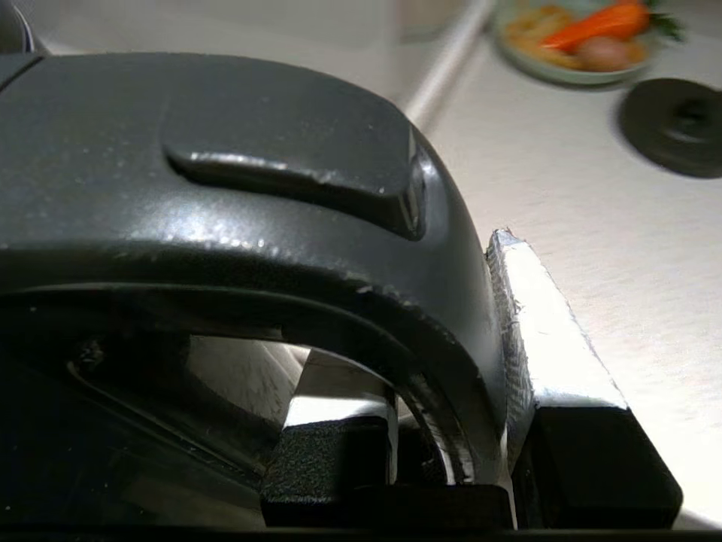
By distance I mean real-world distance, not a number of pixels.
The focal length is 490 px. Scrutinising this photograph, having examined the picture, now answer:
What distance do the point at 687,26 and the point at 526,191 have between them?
13.05 inches

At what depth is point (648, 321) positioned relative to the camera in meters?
0.384

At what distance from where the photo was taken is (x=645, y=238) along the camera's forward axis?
0.437 meters

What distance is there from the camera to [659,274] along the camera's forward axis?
41.2cm

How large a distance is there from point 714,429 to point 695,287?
0.130m

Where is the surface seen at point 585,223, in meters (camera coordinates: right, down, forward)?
(0.215, -0.046, 0.452)

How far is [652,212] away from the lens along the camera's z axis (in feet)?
1.493

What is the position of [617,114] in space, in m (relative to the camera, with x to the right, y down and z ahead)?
(0.299, -0.182, 0.546)

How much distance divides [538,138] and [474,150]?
78mm

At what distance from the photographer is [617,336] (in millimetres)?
377

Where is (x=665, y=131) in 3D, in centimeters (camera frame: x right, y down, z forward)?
(32.8, -15.1, 50.1)

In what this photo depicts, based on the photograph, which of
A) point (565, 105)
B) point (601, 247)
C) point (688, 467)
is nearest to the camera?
point (688, 467)

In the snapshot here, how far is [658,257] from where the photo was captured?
0.422 metres

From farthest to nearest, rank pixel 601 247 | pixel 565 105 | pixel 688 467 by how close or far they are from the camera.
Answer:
pixel 565 105, pixel 601 247, pixel 688 467

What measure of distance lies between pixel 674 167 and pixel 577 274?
185 millimetres

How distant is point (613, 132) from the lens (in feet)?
1.735

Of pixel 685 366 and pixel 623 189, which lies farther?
pixel 623 189

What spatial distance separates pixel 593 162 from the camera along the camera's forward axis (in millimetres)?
502

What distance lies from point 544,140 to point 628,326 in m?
0.240

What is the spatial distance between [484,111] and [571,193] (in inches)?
6.09

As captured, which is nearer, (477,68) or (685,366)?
(685,366)

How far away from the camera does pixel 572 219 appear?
1.494 feet

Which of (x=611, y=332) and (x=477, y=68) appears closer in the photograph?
(x=611, y=332)
